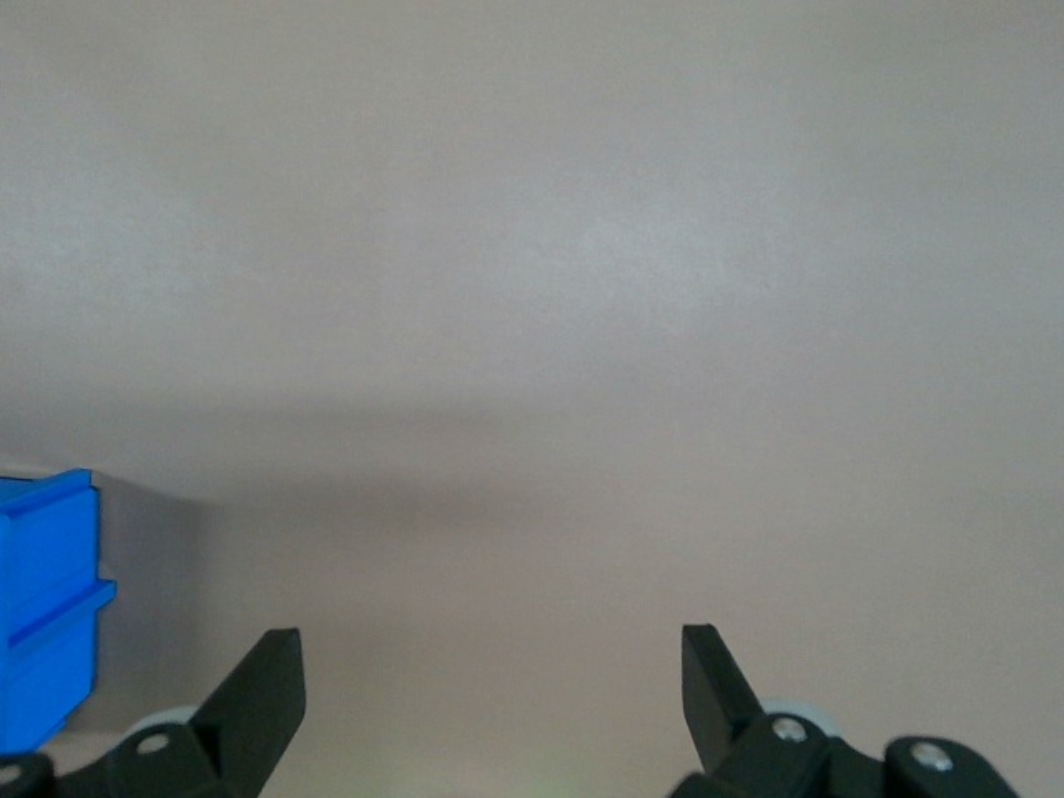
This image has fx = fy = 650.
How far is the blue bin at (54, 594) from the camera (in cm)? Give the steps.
True size ≈ 24.0 cm
Edge pixels: (57, 476), (57, 730)
Size in pixels = 730 - 476 = 254 px
Distance from the camera = focal length × true size / size in pixels = 650 × 24.0 / 254 = 61.4 cm
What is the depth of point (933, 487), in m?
0.65
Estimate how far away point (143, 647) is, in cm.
67.4
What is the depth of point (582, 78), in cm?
59.6
